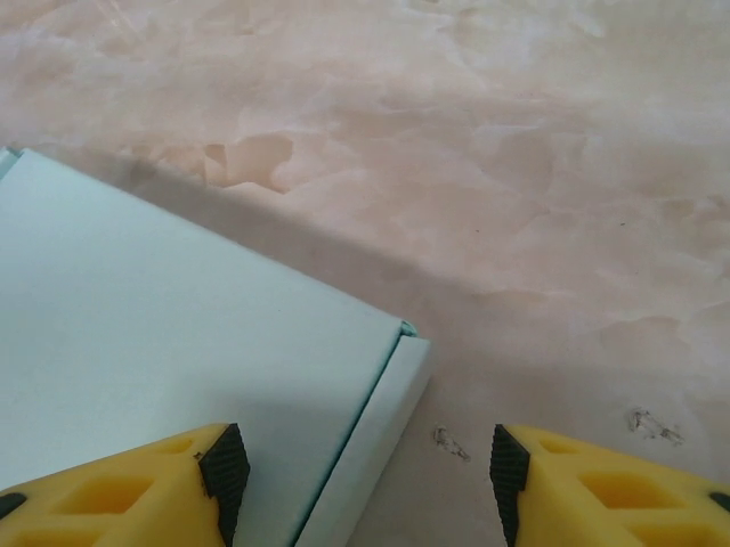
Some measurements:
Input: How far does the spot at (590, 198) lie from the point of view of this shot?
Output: Close to 0.146m.
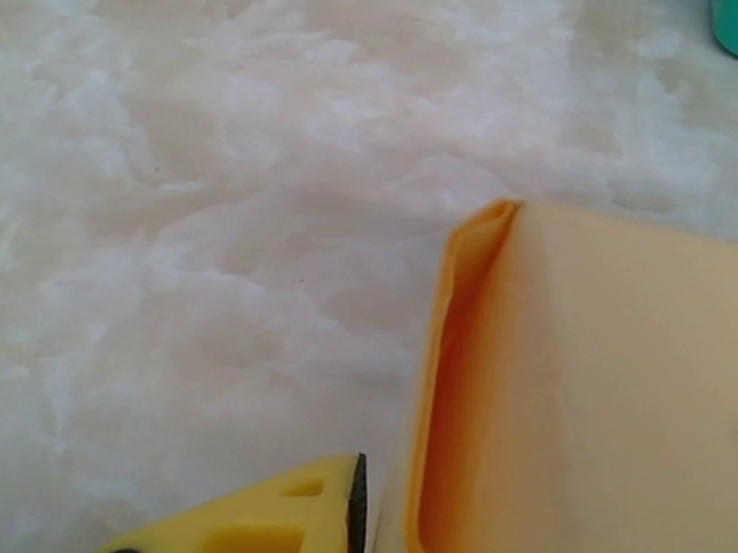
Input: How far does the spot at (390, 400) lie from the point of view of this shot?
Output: Close to 0.167m.
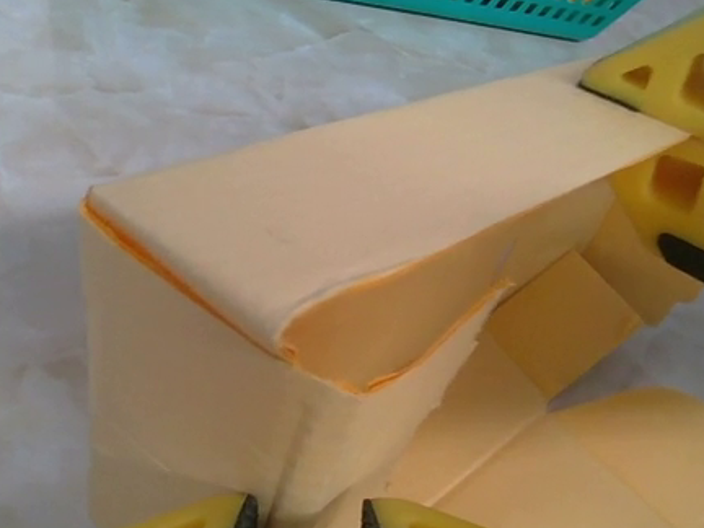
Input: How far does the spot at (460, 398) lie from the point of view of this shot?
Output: Close to 0.211m.
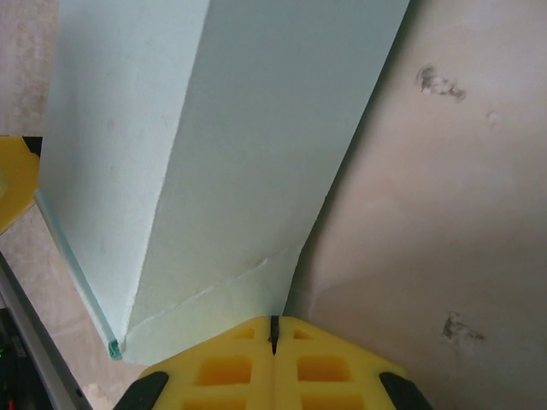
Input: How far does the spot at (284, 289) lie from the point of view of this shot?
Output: Close to 0.096m.
